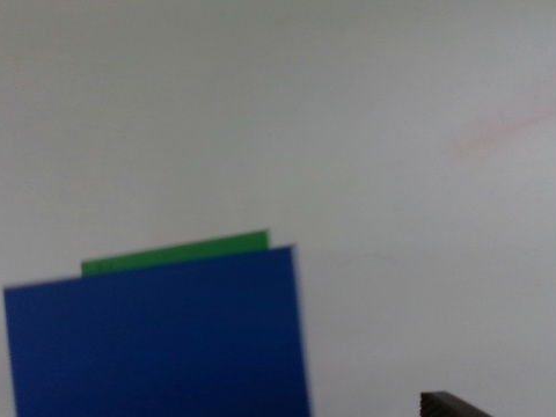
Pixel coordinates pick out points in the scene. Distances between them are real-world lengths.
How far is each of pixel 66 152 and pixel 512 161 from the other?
0.191 m

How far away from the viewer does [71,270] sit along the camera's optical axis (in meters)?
0.230

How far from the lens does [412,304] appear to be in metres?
0.223

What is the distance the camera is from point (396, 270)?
22.3 cm

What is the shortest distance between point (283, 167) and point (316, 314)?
0.065m

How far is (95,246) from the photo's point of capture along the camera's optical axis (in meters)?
0.229

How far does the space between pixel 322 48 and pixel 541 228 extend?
119mm

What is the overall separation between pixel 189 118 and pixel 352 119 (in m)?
0.070

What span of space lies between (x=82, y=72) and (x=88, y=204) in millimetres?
58

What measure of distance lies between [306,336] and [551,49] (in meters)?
0.158

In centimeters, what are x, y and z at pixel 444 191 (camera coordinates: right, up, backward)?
(7.0, 0.7, -22.2)

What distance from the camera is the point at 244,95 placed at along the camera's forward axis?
0.226m

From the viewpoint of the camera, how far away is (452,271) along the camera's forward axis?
222 millimetres

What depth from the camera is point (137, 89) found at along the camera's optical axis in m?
0.228

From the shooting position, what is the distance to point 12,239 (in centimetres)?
23.1

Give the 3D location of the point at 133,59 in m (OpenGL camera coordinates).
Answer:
(-0.063, 0.065, -0.228)

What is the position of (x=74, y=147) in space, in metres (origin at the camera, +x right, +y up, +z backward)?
(-0.089, 0.027, -0.229)

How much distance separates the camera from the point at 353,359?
0.737 ft
